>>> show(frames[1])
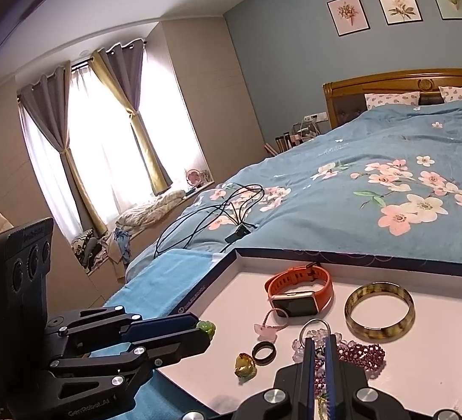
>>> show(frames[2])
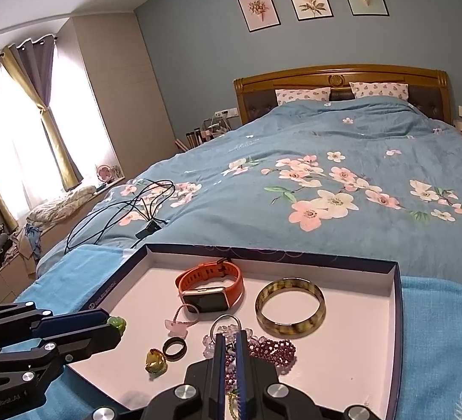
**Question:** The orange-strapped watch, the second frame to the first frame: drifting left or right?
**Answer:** Right.

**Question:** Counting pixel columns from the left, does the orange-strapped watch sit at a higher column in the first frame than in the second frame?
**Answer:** Yes.

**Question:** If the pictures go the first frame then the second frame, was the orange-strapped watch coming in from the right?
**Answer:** Yes.

